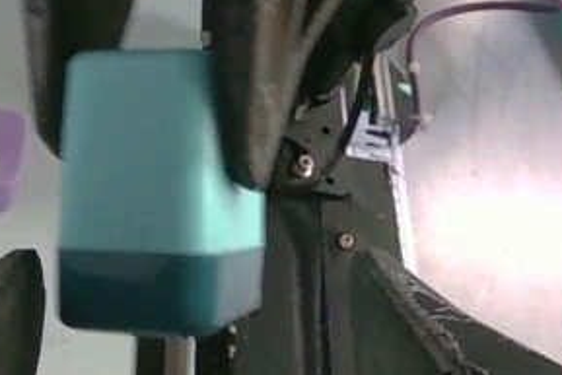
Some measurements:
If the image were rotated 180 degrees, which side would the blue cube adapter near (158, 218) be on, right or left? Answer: Right.
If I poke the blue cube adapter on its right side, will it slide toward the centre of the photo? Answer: No.
